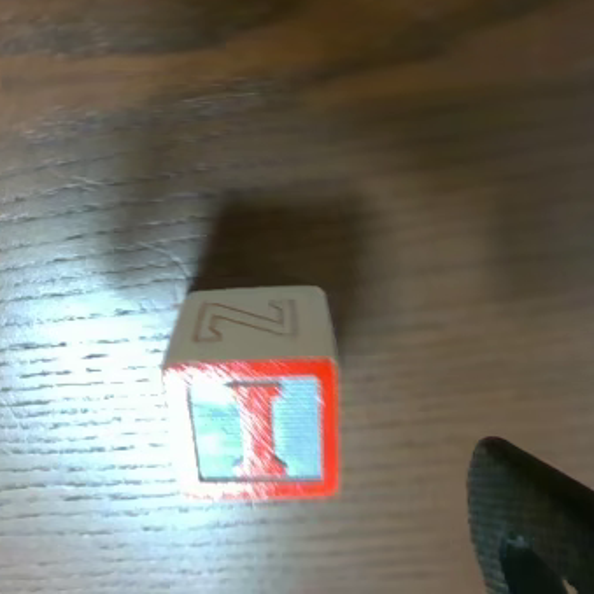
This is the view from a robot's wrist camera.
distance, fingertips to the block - 2.1 centimetres.
